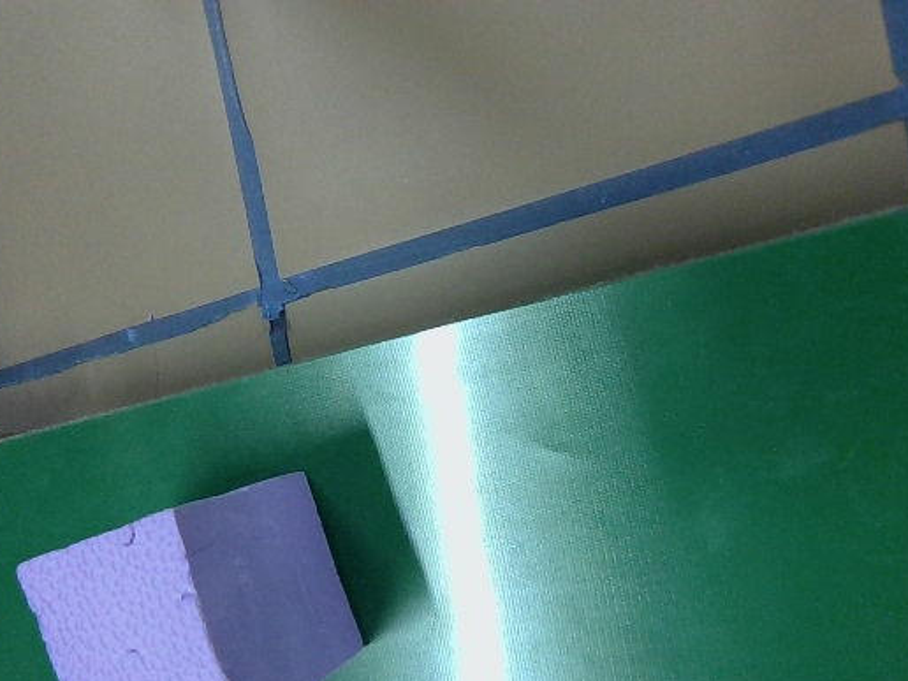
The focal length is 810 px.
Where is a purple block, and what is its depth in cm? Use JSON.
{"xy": [182, 618], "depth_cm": 21.3}
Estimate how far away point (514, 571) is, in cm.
23.4
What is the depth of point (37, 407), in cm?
39.2
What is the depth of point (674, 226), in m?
0.274
